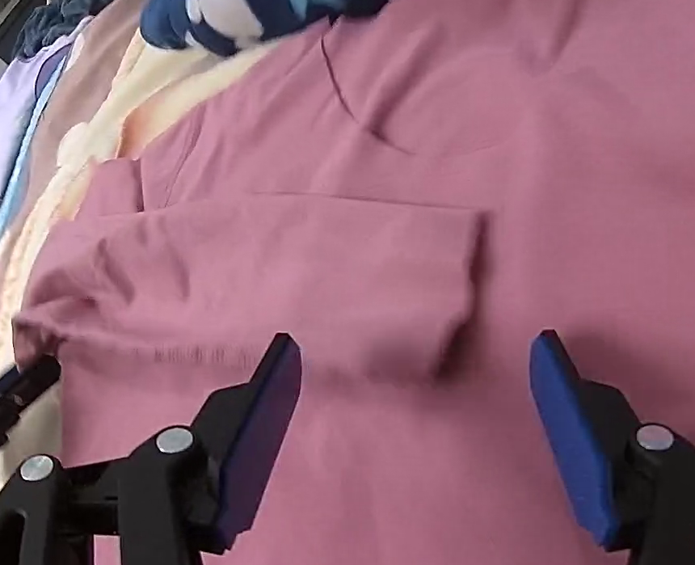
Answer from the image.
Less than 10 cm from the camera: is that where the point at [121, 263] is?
No

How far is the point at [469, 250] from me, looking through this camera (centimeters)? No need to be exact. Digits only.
14

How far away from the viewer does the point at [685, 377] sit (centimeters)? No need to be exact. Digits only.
10

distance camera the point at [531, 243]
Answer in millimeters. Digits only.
133

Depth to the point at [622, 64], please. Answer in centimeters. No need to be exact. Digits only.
13

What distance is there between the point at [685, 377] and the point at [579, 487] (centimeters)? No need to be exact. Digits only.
5

